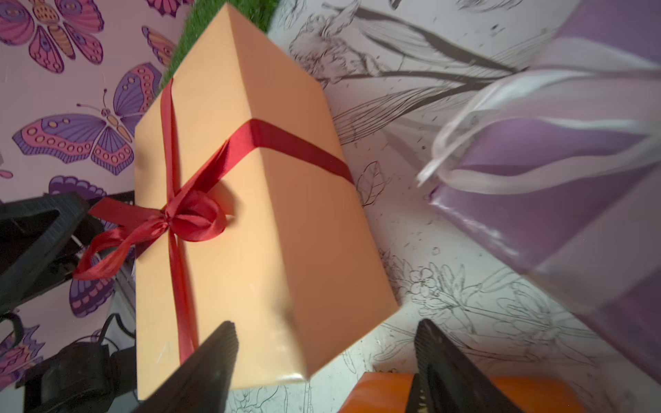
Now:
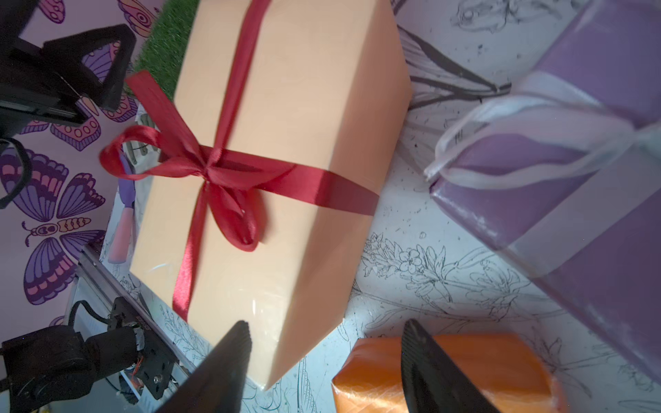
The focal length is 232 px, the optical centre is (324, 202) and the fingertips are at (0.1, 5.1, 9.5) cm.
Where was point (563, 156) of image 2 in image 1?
[606, 145]
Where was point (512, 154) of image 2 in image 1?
[531, 147]
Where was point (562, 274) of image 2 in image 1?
[615, 309]
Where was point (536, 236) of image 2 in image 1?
[576, 254]
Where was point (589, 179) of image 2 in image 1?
[650, 174]
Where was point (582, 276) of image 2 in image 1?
[647, 313]
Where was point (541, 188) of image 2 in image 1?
[577, 189]
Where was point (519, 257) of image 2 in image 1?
[552, 284]
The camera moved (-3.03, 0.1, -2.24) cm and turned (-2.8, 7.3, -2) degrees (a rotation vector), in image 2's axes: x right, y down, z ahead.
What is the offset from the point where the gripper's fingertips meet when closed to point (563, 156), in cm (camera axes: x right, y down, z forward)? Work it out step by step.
Match in image 1: (606, 145)
Lens distortion: small
With the camera's turn undone = (606, 145) rotated by (2.8, -7.3, 2) degrees = (546, 149)
Disparity in x = 546 - 563 = -17 px
Pixels from centre = 546 - 324 = 222 px
Depth = (focal length * move right - pixels from centre * move ahead) / disparity = (232 * (-3.03) - 222 * (-2.24)) / (-17) = (-702.96 - (-497.28)) / (-17) = -205.68 / (-17) = 12.1 cm
Right of the camera ≈ 12.5 cm
Down from the camera ≈ -2.2 cm
From the fingertips = (right, down, depth) - fingertips = (12.5, -2.2, 12.1) - (0.1, 5.1, 9.5) = (12.4, -7.3, 2.6) cm
Between the fingers? no
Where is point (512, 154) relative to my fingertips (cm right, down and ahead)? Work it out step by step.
Match in image 1: (531, 147)
Lens distortion: small
With the camera's turn undone = (531, 147) rotated by (2.8, -7.3, 2) degrees = (487, 147)
Disparity in x = 487 - 512 = -25 px
Pixels from centre = 487 - 324 = 163 px
Depth = (focal length * move right - pixels from centre * move ahead) / disparity = (232 * (-3.03) - 163 * (-2.24)) / (-25) = (-702.96 - (-365.12)) / (-25) = -337.84 / (-25) = 13.5 cm
Right of the camera ≈ 10.9 cm
Down from the camera ≈ -2.6 cm
From the fingertips = (right, down, depth) - fingertips = (10.9, -2.6, 13.5) - (0.1, 5.1, 9.5) = (10.8, -7.7, 4.0) cm
Between the fingers? no
